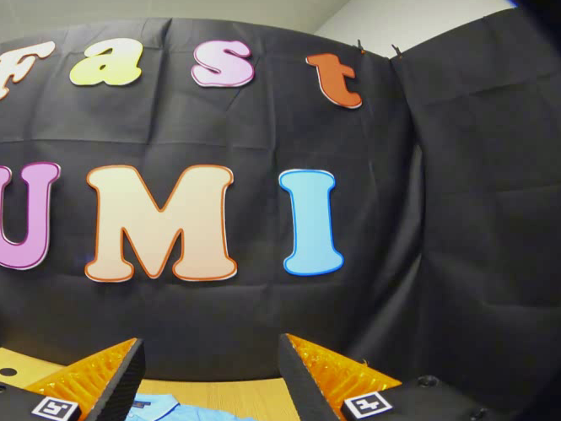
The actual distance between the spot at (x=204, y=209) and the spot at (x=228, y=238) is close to 0.095 metres.
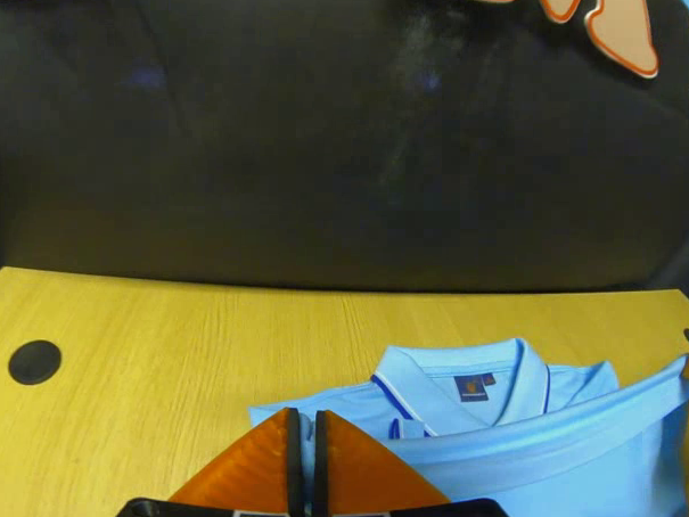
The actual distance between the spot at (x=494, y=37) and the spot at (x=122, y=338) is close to 0.404 metres.
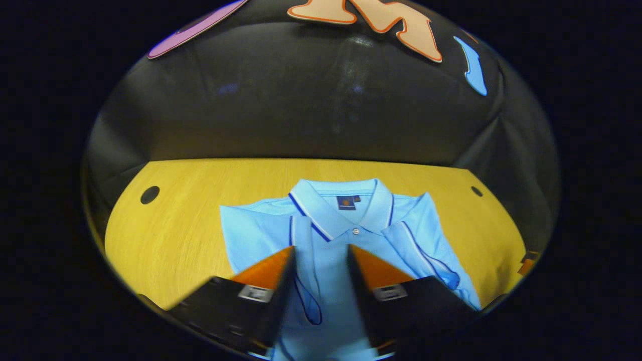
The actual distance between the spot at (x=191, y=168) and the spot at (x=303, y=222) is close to 0.267 metres.
